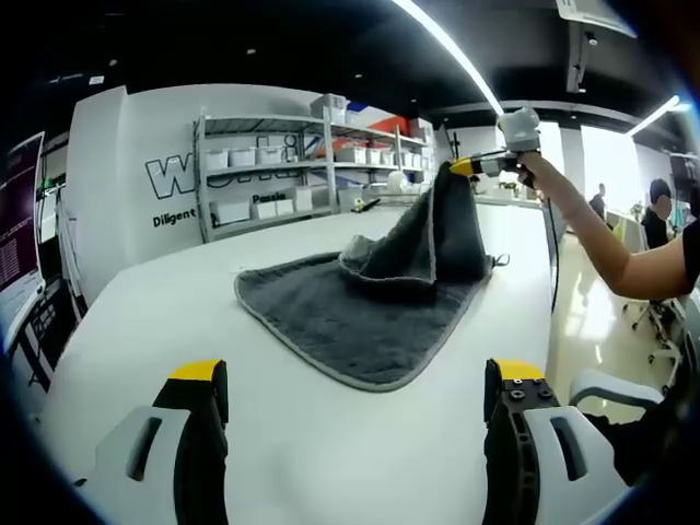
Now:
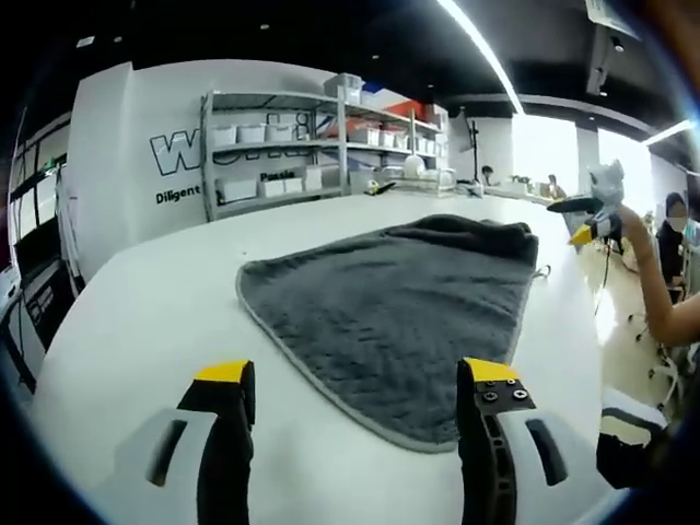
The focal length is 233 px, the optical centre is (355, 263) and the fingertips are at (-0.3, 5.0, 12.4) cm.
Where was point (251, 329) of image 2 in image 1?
[248, 321]
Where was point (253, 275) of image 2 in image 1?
[248, 281]
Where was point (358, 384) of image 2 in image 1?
[338, 355]
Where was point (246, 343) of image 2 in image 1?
[245, 330]
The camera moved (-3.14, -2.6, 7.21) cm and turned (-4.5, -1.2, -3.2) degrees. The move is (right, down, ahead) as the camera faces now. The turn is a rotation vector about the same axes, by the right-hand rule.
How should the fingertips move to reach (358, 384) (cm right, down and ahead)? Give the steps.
In image 1: (338, 355)
Lens distortion: too large to triangulate
Depth by eye: about 15.4 cm
Right of the camera: about 0.2 cm
Down from the camera: about 8.9 cm
From the fingertips = (right, down, depth) - fingertips = (0.2, 8.9, 15.4) - (-0.3, 5.0, 12.4) = (0.5, 3.9, 3.0) cm
Would the fingertips close on that exact spot? no
